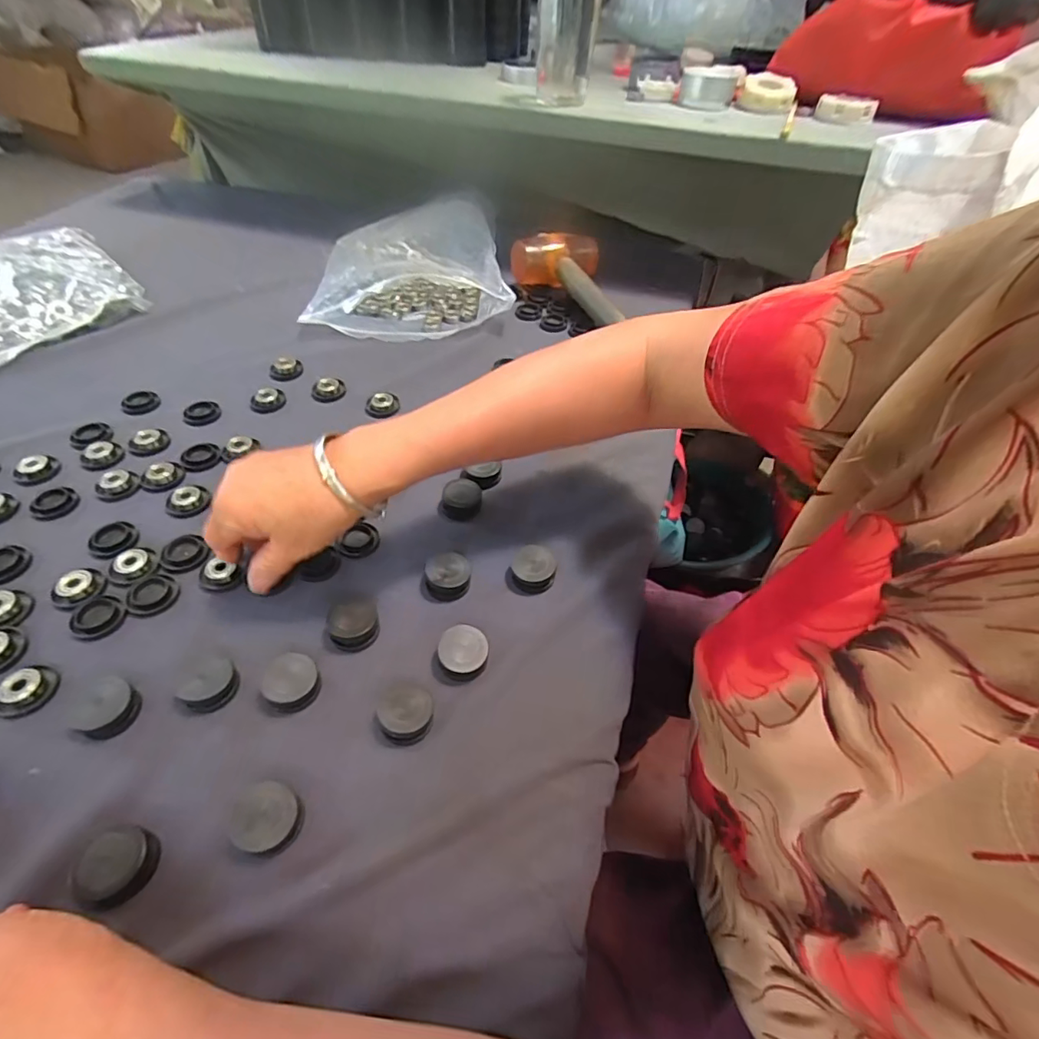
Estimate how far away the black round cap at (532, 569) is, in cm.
40.7
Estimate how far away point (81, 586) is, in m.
0.379
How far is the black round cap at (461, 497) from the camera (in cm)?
45.1
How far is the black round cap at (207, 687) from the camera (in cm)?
33.7
